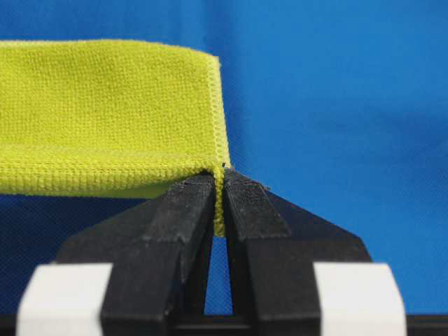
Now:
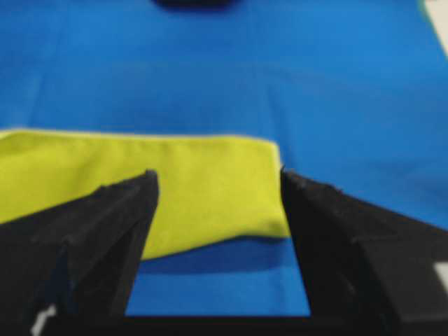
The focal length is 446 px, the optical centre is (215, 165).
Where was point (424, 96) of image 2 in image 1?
out of view
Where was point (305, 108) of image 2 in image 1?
out of view
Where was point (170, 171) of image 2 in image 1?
out of view
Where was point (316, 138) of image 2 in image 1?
[283, 58]
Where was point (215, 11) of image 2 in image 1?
out of view
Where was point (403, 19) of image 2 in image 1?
out of view
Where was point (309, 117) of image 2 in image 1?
[275, 10]
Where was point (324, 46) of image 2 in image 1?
out of view
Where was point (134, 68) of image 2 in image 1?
out of view
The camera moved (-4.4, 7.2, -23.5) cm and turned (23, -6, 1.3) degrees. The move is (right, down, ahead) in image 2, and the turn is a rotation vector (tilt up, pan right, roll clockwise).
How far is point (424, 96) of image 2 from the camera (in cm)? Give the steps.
In image 1: out of view, so can't triangulate
Depth: about 54.1 cm
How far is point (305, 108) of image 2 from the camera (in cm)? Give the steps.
In image 1: out of view, so can't triangulate
Depth: about 52.7 cm
